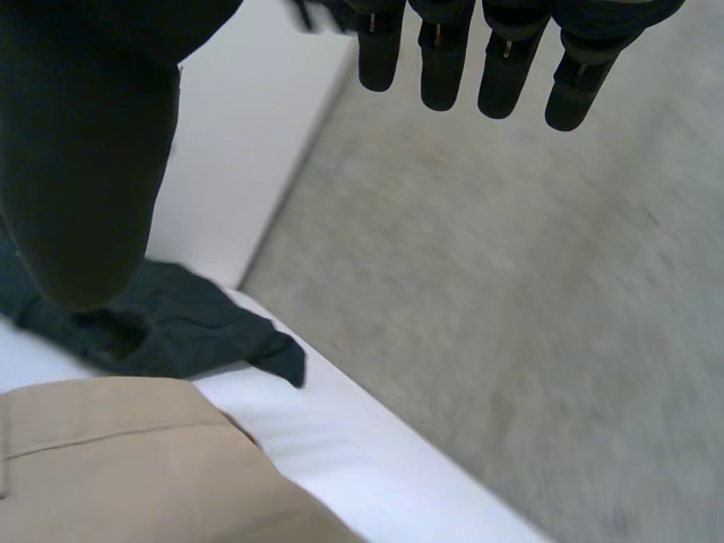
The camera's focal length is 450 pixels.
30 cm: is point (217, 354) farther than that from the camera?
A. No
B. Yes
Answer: B
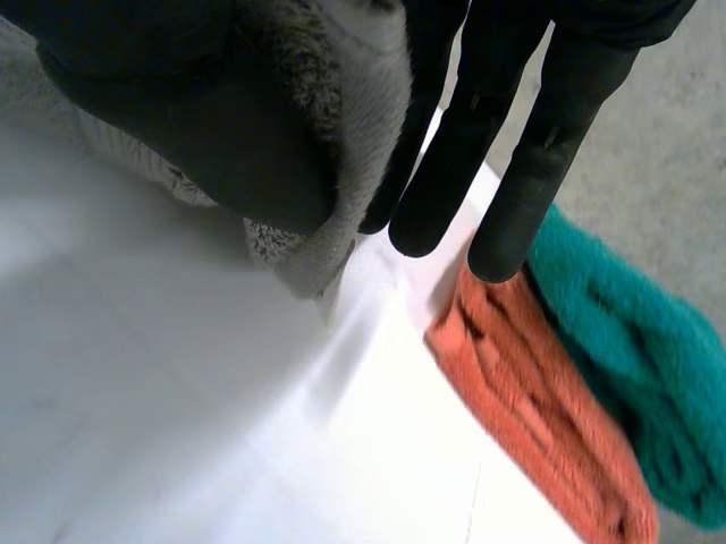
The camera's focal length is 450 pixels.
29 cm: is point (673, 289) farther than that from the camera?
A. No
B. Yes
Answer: B
